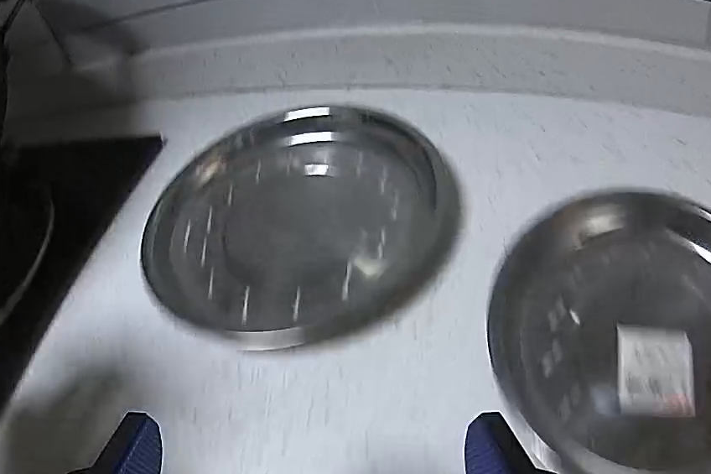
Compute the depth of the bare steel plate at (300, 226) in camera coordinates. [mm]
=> 309 mm, roughly.
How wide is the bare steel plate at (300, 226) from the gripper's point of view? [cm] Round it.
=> Best guess: 19 cm.
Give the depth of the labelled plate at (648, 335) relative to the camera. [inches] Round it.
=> It's about 8 in away.
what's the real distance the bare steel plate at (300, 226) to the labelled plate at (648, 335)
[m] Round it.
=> Best guess: 0.21 m.
